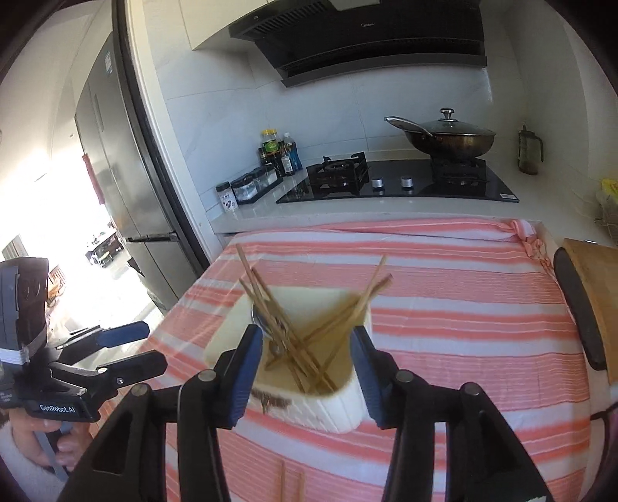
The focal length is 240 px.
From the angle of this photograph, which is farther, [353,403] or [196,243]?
[196,243]

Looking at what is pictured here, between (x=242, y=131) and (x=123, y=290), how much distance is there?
393.1 cm

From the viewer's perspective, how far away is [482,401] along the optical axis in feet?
0.188

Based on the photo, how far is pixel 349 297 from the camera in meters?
0.254

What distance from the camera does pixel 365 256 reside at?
0.498 meters

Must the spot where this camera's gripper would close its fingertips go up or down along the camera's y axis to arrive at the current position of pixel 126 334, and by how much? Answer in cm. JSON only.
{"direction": "down", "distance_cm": 3.0}

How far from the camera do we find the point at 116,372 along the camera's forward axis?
0.106 m

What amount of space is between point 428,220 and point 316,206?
312 mm

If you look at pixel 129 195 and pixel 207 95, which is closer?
pixel 207 95

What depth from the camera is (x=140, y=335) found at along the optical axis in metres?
0.190

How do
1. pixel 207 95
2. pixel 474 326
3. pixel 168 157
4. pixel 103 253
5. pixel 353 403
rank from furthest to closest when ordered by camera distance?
pixel 103 253, pixel 207 95, pixel 168 157, pixel 474 326, pixel 353 403

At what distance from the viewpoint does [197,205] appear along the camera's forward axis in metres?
0.769

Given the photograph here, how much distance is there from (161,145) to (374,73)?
885 millimetres

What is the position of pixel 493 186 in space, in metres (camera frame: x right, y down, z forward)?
(0.561, -0.241, 0.512)

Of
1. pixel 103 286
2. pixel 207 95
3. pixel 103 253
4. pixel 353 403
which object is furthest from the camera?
pixel 103 253

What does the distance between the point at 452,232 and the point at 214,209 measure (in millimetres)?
787

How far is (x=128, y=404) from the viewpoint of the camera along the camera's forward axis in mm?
57

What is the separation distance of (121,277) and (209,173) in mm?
4343

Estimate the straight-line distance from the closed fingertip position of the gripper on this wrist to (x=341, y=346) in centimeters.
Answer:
13.1

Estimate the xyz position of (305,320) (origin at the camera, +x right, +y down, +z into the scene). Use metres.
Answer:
(0.001, 0.068, 0.295)

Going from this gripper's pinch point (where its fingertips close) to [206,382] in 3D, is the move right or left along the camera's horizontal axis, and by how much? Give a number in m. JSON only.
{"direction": "left", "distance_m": 0.037}

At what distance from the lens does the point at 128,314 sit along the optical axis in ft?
9.050

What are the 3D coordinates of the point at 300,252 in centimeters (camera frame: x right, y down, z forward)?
(-1.1, -3.5, 58.0)

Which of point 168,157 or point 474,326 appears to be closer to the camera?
point 474,326

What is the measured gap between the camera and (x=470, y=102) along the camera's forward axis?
2.038 ft

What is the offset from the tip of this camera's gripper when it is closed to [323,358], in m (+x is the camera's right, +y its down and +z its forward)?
(0.021, 0.071, 0.135)

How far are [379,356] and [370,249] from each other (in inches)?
17.29
